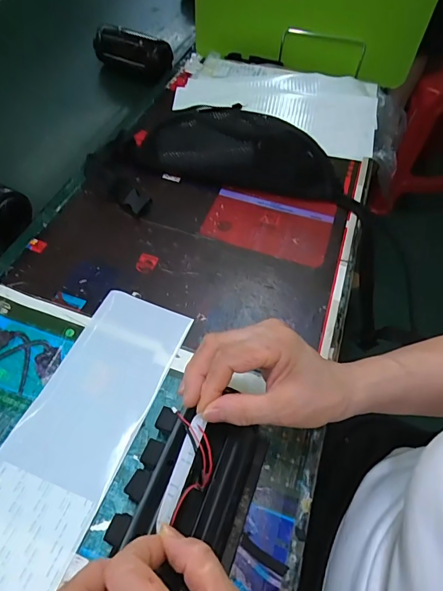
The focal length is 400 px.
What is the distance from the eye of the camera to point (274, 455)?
351mm

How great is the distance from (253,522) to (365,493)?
0.441 feet

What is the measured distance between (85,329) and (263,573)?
10.81 inches

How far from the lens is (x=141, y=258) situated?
1.575 ft

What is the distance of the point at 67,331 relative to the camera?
418 millimetres

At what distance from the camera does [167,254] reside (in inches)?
19.25

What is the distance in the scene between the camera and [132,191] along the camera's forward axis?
0.530 metres

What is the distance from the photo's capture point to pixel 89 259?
0.483 metres

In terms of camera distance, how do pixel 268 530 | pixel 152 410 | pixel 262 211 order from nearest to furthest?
pixel 268 530
pixel 152 410
pixel 262 211

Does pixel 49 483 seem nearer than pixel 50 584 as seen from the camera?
No

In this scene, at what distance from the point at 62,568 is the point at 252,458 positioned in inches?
6.43

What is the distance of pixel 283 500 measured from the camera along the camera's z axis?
0.331m

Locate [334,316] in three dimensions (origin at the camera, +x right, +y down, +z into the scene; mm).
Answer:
(124, 23, 438)

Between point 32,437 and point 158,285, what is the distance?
0.654 feet

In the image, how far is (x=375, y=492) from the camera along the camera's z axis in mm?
382

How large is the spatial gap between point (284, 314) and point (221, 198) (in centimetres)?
20.3

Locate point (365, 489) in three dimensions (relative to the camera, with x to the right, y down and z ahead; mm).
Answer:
(143, 192, 394)

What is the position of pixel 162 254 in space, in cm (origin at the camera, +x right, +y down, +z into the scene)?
(-7.3, -5.0, 48.8)

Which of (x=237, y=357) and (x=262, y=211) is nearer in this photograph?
(x=237, y=357)

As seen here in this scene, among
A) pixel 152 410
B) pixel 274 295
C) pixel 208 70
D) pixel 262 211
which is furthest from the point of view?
pixel 208 70

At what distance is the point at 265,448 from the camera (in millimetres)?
345

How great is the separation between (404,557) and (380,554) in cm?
7.8

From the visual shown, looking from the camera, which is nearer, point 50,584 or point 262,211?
point 50,584
